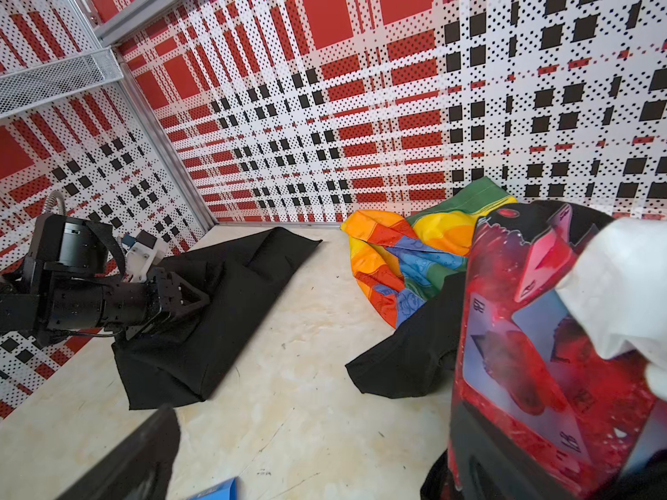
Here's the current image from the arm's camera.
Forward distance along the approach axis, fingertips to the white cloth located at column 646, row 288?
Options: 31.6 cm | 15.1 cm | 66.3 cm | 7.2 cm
7.2 cm
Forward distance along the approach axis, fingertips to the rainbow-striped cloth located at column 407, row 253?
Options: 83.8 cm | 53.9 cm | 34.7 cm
34.7 cm
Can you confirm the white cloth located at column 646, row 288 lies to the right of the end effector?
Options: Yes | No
Yes
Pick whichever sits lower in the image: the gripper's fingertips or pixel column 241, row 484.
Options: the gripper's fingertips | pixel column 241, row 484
pixel column 241, row 484
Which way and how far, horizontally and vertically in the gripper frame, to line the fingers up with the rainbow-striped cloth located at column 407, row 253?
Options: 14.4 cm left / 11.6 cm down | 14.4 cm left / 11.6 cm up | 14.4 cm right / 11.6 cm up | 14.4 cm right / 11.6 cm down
14.4 cm right / 11.6 cm down
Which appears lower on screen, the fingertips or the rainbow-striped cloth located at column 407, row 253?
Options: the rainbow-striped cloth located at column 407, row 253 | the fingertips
the fingertips
